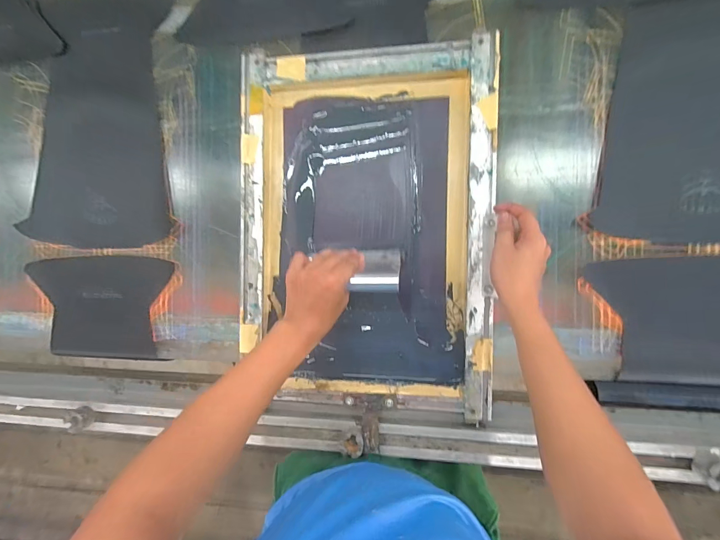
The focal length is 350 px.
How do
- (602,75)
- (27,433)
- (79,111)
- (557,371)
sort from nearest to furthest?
(557,371) < (602,75) < (79,111) < (27,433)

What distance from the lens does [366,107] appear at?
1.809 ft

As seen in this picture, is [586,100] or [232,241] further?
[232,241]

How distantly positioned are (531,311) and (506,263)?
6.4 cm

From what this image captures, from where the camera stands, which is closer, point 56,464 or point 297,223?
point 297,223

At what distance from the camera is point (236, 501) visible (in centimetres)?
135.5

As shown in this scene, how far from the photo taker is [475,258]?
51.6 centimetres

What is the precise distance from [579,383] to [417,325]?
0.23 metres

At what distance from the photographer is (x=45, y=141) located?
2.049 ft

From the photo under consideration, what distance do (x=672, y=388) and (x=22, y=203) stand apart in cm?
112.3

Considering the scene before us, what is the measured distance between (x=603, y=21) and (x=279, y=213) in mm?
550

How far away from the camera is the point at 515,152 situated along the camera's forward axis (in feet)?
1.74

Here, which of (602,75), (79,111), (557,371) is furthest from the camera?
(79,111)

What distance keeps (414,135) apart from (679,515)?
1.54 m

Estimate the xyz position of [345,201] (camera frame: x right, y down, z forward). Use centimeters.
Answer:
(-2.4, -11.2, 56.8)

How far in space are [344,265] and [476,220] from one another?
8.20 inches

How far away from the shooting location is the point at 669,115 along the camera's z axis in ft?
1.64

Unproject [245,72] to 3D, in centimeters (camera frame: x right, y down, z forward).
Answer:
(-18.3, -31.5, 55.2)

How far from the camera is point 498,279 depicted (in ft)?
1.43

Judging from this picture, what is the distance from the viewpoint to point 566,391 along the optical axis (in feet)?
1.20

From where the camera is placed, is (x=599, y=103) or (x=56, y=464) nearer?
(x=599, y=103)

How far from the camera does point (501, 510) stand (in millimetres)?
1308

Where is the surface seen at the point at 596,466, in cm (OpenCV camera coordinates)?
(22.1, 18.3, 33.0)
